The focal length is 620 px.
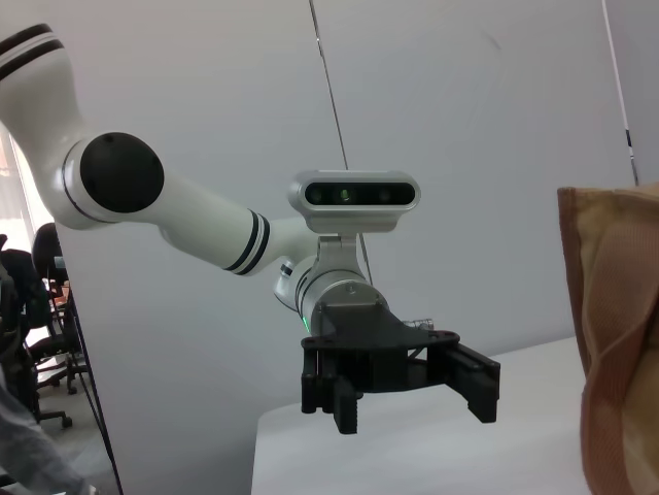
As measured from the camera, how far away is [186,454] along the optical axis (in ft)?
2.79

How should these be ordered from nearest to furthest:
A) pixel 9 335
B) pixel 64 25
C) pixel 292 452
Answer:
1. pixel 292 452
2. pixel 64 25
3. pixel 9 335

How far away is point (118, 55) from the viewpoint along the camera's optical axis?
2.691 ft

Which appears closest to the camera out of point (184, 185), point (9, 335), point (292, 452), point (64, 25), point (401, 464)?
point (184, 185)

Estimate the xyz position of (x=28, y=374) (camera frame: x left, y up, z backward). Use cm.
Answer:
(176.3, -72.0, -360.4)

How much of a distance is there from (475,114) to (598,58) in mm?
194

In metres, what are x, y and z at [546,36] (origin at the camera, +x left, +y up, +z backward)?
(-0.292, 0.296, -0.877)

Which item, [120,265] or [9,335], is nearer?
[120,265]

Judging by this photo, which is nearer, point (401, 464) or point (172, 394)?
point (401, 464)

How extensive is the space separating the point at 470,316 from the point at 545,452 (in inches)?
13.53

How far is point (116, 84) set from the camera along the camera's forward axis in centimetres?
82.2

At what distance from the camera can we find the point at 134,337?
0.84m

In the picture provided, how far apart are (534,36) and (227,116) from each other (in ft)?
1.45

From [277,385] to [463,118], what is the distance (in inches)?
17.78

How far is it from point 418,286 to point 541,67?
13.78 inches

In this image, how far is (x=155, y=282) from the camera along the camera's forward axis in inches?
33.04

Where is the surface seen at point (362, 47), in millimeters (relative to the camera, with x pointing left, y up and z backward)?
(-36, 274, -853)

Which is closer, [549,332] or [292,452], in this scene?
[292,452]

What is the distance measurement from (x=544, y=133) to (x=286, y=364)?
48.5cm

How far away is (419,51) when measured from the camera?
86.1 cm

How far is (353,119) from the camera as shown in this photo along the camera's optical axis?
0.86m

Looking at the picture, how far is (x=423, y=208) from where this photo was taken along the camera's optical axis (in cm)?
87.2

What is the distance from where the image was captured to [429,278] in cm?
87.7
